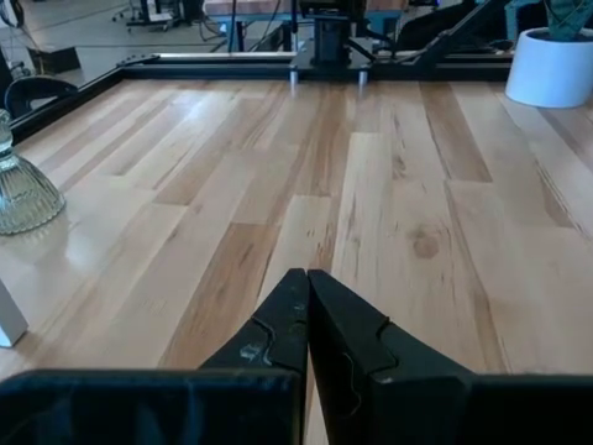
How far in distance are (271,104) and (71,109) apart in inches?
12.17

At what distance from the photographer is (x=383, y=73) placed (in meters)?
0.643

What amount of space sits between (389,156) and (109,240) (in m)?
0.288

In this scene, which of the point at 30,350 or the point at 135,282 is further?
the point at 135,282

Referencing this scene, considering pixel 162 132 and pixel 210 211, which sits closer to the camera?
pixel 210 211

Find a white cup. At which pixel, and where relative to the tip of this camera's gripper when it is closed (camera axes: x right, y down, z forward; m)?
(557, 64), offset (0.312, -0.210, 0.393)

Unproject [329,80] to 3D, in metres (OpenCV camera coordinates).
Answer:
(0.052, -0.229, 0.655)

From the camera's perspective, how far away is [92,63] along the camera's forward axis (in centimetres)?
401.5

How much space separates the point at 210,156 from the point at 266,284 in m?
0.218

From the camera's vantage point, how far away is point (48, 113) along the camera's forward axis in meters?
0.548

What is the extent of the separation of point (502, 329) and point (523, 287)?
0.146 feet

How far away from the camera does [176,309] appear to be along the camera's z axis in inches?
10.18

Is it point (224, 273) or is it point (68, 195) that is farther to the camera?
point (68, 195)

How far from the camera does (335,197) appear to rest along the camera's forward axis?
368 millimetres

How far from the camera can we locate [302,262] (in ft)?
0.965

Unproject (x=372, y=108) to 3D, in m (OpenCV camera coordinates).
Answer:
(0.102, -0.154, 0.550)

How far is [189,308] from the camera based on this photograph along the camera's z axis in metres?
0.260

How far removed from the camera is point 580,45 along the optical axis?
48.7 centimetres
